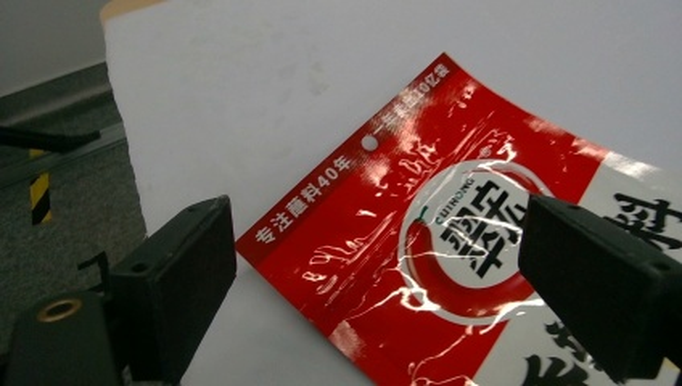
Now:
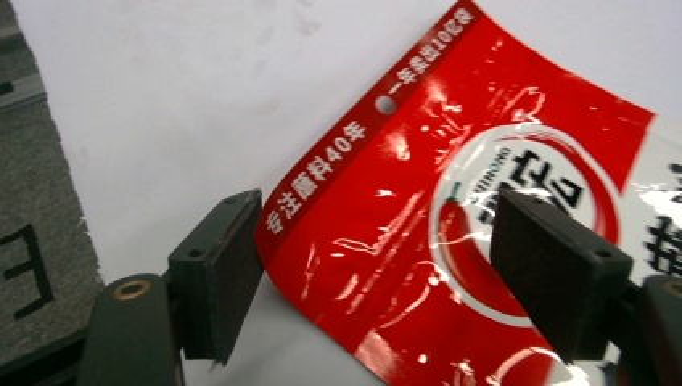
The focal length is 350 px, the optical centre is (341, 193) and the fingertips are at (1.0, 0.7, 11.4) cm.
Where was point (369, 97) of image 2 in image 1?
[356, 136]
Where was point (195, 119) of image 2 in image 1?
[228, 163]
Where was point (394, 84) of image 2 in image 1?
[378, 126]
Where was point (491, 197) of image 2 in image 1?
[452, 220]
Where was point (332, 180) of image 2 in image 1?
[320, 202]
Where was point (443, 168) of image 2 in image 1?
[414, 194]
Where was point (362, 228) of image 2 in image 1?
[342, 240]
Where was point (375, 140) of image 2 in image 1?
[359, 171]
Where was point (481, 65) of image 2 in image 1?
[455, 109]
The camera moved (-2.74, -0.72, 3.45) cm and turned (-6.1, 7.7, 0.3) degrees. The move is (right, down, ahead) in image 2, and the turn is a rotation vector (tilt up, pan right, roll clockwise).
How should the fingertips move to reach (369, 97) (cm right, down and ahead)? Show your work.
Match in image 1: (356, 136)
Lens distortion: small
Corrected for the turn = (356, 136) rotated by (6.1, -7.7, -0.3) degrees = (308, 97)
Shift in x = 308 - 369 = -61 px
Pixels from centre = 308 - 341 = -33 px
Depth = (focal length * move right - pixels from centre * move ahead) / shift = (350 * (-2.74) - (-33) * 3.45) / (-61) = (-959 - (-113.85)) / (-61) = -845.15 / (-61) = 13.9 cm
Right of the camera = (x - centre x) * depth / focal length = (369 - 341) * 13.9 / 350 = 1.1 cm
Down from the camera = (y - centre y) * depth / focal length = (97 - 193) * 13.9 / 350 = -3.8 cm
From the fingertips = (right, down, depth) - fingertips = (1.1, -3.8, 13.9) - (1.0, 0.7, 11.4) = (0.1, -4.5, 2.5) cm
Is that point where the fingertips would close? no
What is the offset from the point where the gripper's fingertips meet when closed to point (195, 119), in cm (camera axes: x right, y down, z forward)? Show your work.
Match in image 1: (228, 163)
Lens distortion: small
Corrected for the turn = (228, 163) rotated by (6.1, -7.7, -0.3) degrees = (171, 123)
Shift in x = 171 - 195 = -24 px
Pixels from centre = 171 - 341 = -170 px
Depth = (focal length * move right - pixels from centre * move ahead) / shift = (350 * (-2.74) - (-170) * 3.45) / (-24) = (-959 - (-586.5)) / (-24) = -372.5 / (-24) = 15.5 cm
Right of the camera = (x - centre x) * depth / focal length = (195 - 341) * 15.5 / 350 = -6.5 cm
Down from the camera = (y - centre y) * depth / focal length = (119 - 193) * 15.5 / 350 = -3.3 cm
From the fingertips = (right, down, depth) - fingertips = (-6.5, -3.3, 15.5) - (1.0, 0.7, 11.4) = (-7.5, -4.0, 4.1) cm
Is that point where the fingertips would close? no
